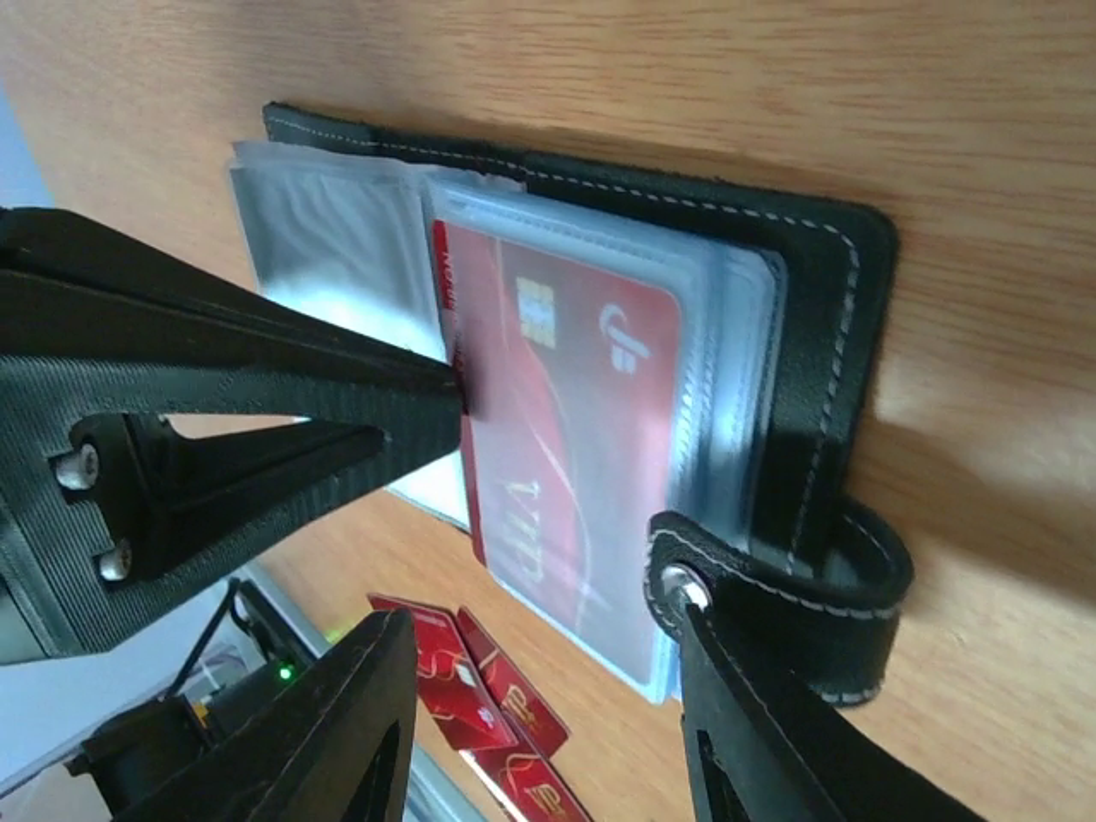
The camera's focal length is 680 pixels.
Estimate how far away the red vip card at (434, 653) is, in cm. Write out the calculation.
Actual size ~ 6.7 cm
Opposite edges: (406, 601), (484, 747)
Apparent size = sqrt((484 - 406)**2 + (747 - 601)**2) = 166 px
Depth = focal length * actual size / apparent size = 680 * 6.7 / 166 = 27.4 cm
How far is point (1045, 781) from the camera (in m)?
0.093
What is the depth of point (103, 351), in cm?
9.3
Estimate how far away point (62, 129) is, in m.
0.346
